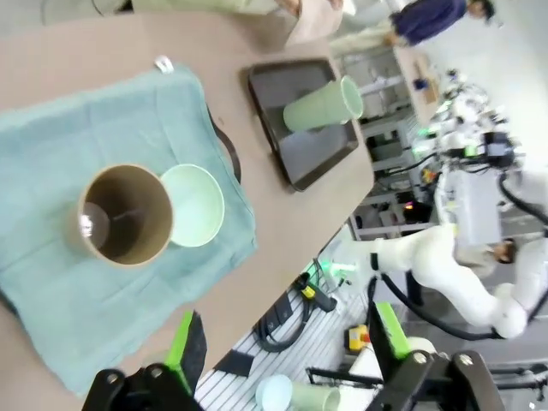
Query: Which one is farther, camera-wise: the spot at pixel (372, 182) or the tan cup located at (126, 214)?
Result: The spot at pixel (372, 182) is farther.
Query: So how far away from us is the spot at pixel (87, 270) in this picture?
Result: 33.8 cm or so.
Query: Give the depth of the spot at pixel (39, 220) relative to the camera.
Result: Roughly 29.4 cm.
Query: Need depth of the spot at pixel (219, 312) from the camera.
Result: Looks like 49.2 cm.
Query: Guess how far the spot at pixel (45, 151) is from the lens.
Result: Around 30.4 cm.
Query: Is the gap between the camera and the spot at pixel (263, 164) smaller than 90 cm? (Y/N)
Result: Y
